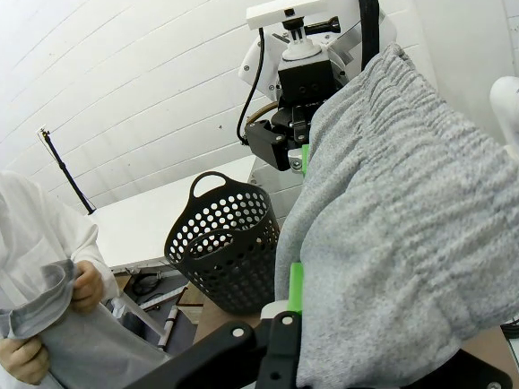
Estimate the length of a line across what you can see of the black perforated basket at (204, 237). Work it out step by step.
Physical size ≈ 25.2 cm
Edge pixels: (207, 296), (258, 187)
Size in the image = √((258 - 207)² + (296 - 187)²) = 120 px
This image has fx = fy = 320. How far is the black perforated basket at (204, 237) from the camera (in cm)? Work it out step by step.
Depth = focal length · physical size / size in the image = 320 · 25.2 / 120 = 67.2 cm
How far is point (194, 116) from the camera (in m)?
1.73
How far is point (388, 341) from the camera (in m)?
0.08
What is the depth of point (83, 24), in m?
1.48
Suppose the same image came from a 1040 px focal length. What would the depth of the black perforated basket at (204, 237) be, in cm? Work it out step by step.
Depth = focal length · physical size / size in the image = 1040 · 25.2 / 120 = 218.4 cm
